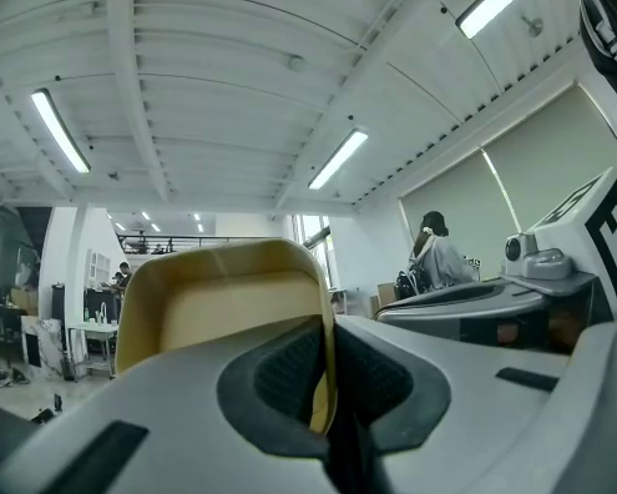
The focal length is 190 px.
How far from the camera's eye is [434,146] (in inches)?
101.53

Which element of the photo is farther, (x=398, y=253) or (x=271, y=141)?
(x=398, y=253)

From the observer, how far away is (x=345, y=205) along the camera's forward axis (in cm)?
459.7

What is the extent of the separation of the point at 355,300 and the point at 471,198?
3471 mm

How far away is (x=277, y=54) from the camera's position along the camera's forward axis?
116.1 centimetres

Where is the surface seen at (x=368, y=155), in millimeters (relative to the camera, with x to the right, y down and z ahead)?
(968, -1497, 2772)

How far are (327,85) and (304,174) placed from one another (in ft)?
5.20

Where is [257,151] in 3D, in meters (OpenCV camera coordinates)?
(-0.731, -1.307, 2.404)

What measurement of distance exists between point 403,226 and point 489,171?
1909 mm

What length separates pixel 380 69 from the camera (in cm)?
132.7

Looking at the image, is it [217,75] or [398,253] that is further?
[398,253]

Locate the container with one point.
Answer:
(221, 308)

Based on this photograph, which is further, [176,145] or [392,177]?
[392,177]

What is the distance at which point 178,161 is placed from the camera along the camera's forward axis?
2276mm

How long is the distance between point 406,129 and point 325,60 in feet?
5.28

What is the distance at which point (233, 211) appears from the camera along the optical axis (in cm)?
351.1

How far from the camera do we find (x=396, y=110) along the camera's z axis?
73.86 inches

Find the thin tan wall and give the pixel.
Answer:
(324,388)

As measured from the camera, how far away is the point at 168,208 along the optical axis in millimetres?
2967
